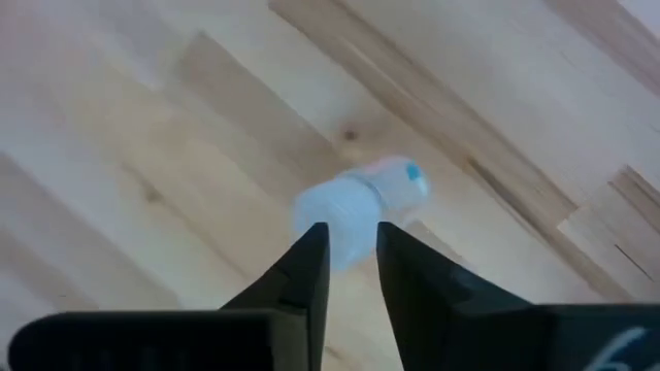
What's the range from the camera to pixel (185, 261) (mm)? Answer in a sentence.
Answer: The distance from the camera to pixel (185, 261) is 200mm.
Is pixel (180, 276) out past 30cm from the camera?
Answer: no
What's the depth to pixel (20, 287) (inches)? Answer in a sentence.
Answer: The camera sees pixel (20, 287) at a depth of 8.8in.
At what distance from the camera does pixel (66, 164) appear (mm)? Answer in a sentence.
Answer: Pixel (66, 164) has a depth from the camera of 199mm.
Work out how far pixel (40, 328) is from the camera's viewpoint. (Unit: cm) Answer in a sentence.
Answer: The estimated depth of pixel (40, 328) from the camera is 3.4cm.
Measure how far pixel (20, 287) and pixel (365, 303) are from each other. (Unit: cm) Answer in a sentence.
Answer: The estimated distance from pixel (365, 303) to pixel (20, 287) is 23.2cm.
